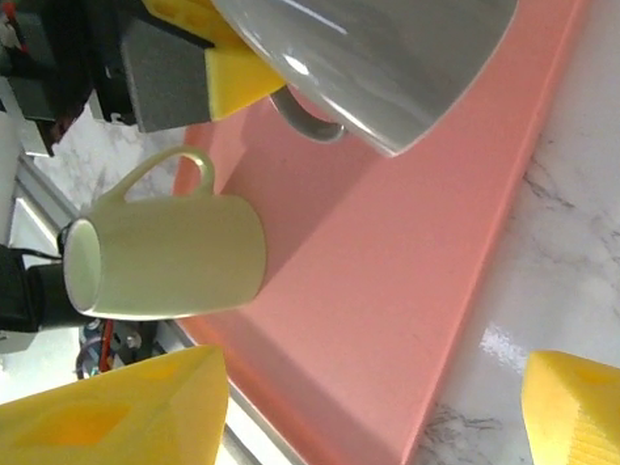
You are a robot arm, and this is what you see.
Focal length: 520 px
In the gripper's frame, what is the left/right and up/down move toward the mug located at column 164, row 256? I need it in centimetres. 12.5 left, 9.9 down
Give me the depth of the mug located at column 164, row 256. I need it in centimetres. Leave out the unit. 30.4
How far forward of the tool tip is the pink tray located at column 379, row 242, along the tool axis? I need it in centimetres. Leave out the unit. 17.9
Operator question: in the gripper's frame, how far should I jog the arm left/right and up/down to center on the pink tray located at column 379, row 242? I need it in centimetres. 0.2 right, 8.5 down
